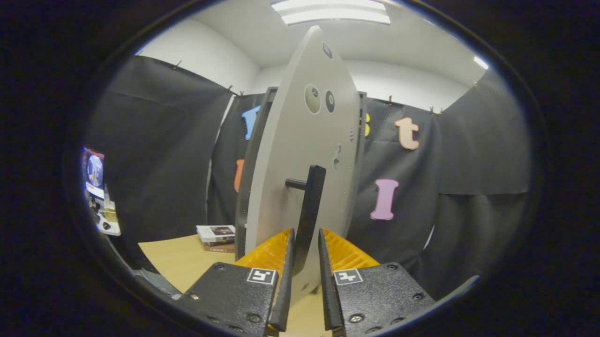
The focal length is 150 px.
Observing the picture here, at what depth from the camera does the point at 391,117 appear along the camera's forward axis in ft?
2.925

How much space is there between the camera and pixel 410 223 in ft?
2.474

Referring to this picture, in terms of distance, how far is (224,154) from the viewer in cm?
109.3

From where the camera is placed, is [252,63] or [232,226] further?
[252,63]

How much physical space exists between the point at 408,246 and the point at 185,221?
1.688 meters

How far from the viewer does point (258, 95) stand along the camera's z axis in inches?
46.42

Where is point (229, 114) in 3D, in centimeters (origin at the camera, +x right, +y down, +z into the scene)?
(-67.7, -58.1, 116.3)

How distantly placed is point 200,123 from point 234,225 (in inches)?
37.97

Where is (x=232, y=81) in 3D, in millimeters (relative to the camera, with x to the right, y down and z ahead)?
(-841, -1191, 1315)

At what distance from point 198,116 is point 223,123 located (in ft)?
0.883

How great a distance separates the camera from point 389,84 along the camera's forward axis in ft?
3.862

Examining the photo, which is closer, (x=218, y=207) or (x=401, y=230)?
(x=401, y=230)

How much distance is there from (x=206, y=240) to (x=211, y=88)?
1.317 m

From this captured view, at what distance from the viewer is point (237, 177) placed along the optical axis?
1.058 metres

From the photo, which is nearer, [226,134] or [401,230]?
[401,230]

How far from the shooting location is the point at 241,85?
143.9cm

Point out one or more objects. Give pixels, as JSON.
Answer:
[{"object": "cabinet", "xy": [262, 140]}, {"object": "door", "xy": [300, 154]}, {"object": "table", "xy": [183, 262]}]

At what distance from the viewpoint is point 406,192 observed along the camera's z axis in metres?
0.798
